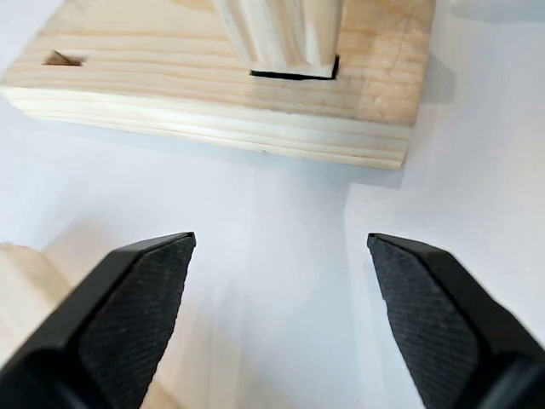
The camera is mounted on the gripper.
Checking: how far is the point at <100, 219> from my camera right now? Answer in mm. 149
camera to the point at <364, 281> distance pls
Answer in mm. 109
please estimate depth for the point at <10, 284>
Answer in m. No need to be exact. 0.13
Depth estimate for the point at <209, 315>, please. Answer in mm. 116
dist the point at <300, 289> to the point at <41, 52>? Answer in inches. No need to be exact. 9
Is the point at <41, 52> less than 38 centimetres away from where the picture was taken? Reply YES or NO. YES
